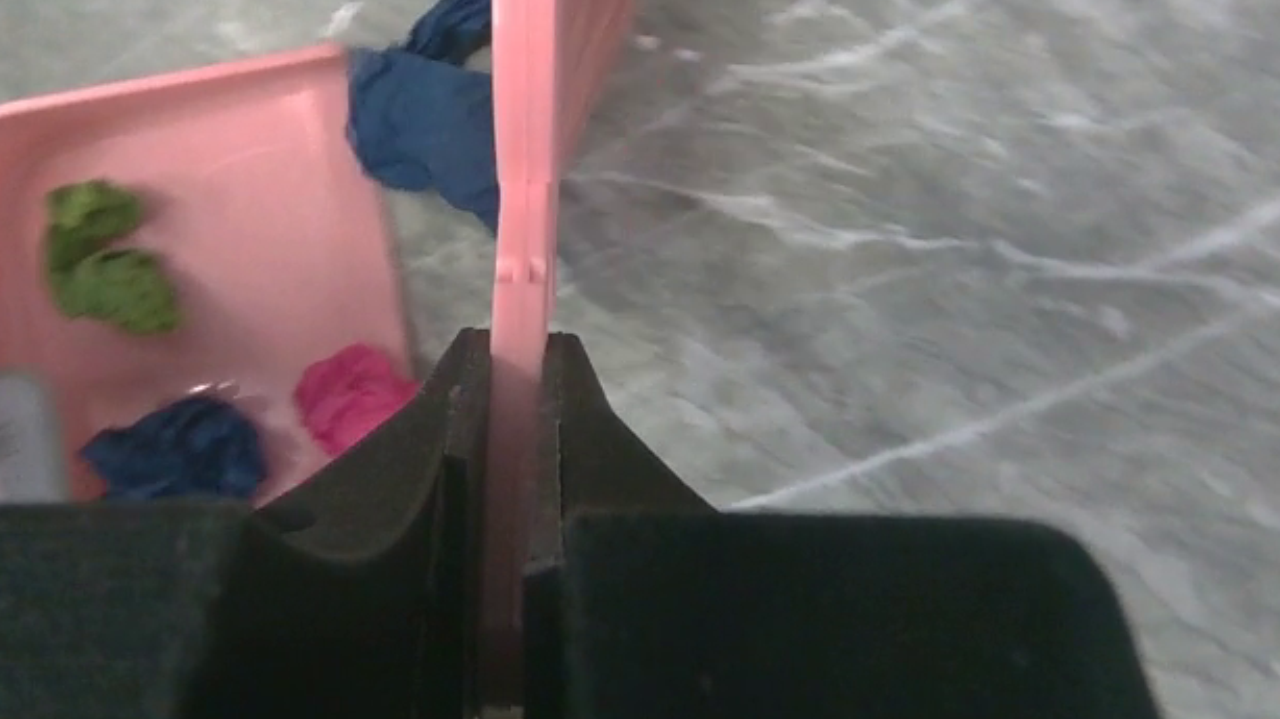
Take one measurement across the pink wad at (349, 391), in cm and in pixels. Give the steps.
True size ≈ 3.3 cm
Opposite edges: (303, 427), (393, 359)
Size in pixels = √((393 - 303)² + (427 - 359)²) = 113 px
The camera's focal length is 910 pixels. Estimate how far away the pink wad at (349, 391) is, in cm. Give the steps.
Distance = focal length × true size / size in pixels = 910 × 3.3 / 113 = 26.6 cm
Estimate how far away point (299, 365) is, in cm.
26.8
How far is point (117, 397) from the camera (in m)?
0.272
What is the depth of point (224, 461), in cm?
26.5
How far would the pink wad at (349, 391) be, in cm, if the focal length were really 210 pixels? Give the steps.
Distance = focal length × true size / size in pixels = 210 × 3.3 / 113 = 6.1 cm
